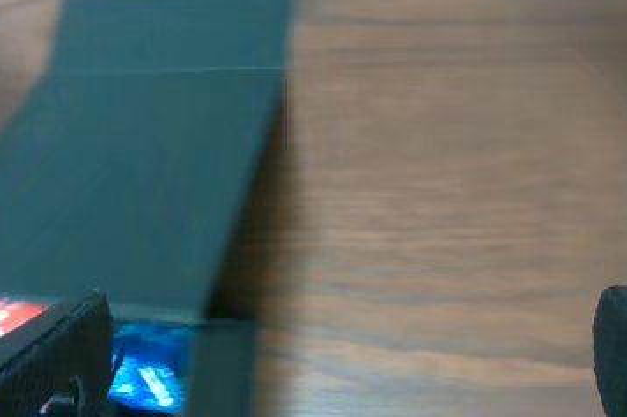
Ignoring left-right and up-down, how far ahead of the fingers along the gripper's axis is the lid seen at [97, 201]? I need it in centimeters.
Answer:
About 21.6 centimetres, forward only.
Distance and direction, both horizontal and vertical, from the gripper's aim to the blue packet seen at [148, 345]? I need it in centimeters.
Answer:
The offset is 11.2 centimetres left and 17.5 centimetres down.
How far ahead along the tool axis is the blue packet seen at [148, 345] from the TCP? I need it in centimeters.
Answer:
Close to 16.8 centimetres.
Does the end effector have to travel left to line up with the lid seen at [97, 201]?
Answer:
yes
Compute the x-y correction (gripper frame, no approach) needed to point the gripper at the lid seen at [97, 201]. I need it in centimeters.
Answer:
The in-plane displacement from the gripper axis to the lid seen at [97, 201] amounts to 14.8 centimetres left and 11.0 centimetres down.
